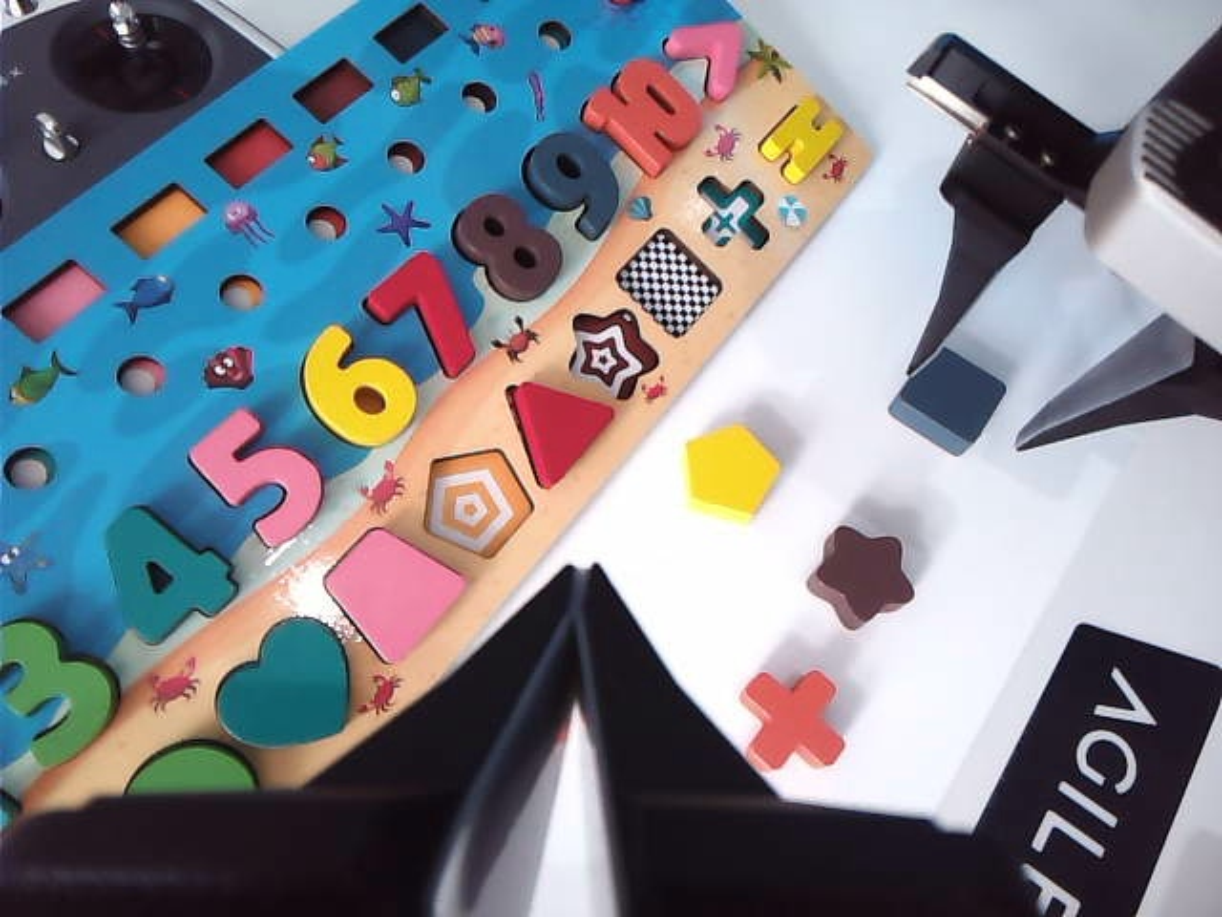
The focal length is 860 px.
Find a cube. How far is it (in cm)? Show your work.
Position in the image: (948, 396)
Edges: (913, 377), (986, 422)
Span in the image = sqrt((986 - 913)^2 + (422 - 377)^2) = 86 px
Physical span: about 3.2 cm
Depth = focal length * physical span / span in the image = 860 * 3.2 / 86 = 32.0 cm
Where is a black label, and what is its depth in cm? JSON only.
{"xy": [1116, 765], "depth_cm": 29.1}
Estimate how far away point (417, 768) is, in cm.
7.0
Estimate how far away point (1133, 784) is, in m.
0.288
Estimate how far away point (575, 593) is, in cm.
10.9
